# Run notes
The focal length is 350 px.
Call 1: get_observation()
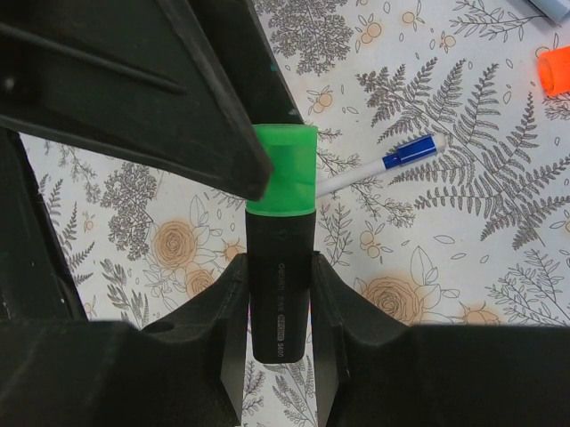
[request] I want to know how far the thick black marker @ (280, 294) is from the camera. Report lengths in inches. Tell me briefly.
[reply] Depth: 5.5 in.
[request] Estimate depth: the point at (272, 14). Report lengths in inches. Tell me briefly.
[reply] Close to 10.8 in.
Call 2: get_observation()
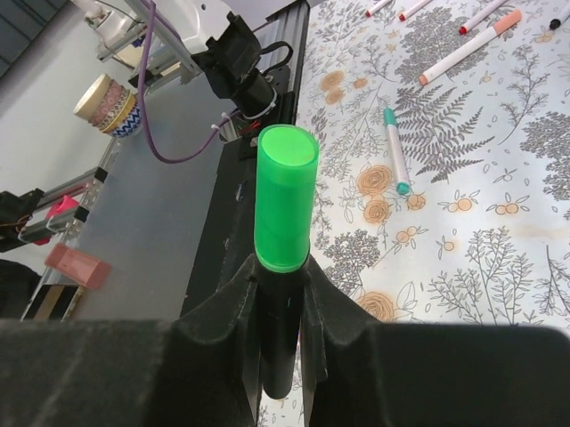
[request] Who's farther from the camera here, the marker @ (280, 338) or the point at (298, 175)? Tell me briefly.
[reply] Farther: the marker @ (280, 338)
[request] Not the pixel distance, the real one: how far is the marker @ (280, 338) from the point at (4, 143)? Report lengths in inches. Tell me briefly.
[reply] 95.2 in or so.
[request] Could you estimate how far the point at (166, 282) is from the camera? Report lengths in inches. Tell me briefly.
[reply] Looks like 19.2 in.
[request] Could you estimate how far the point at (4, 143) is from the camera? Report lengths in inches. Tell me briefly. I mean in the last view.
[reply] Maybe 75.4 in.
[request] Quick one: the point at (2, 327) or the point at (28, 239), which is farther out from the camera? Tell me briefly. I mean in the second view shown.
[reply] Farther: the point at (28, 239)
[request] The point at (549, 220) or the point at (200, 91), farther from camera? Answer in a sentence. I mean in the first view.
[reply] It's the point at (549, 220).
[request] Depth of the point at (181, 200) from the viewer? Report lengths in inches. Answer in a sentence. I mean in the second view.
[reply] Its depth is about 22.7 in.
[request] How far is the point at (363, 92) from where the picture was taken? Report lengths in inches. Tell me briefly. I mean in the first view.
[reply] About 9.8 in.
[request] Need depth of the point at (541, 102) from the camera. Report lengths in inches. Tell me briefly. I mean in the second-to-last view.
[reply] 8.5 in from the camera.
